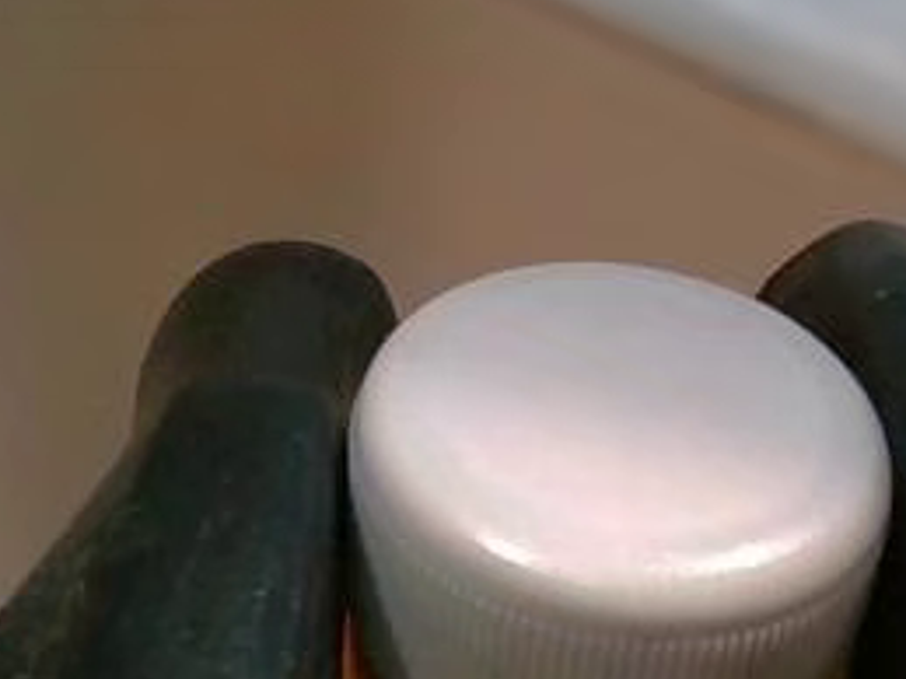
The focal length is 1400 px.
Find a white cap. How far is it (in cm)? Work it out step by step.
Pixel: (620, 477)
Edges: (362, 558), (876, 558)
Apparent span = 876 - 362 = 514 px
Real span ≈ 2.5 cm
Depth = focal length × real span / apparent span = 1400 × 2.5 / 514 = 6.8 cm
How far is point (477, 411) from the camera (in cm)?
7.1
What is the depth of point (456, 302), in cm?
8.0
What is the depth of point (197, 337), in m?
0.079
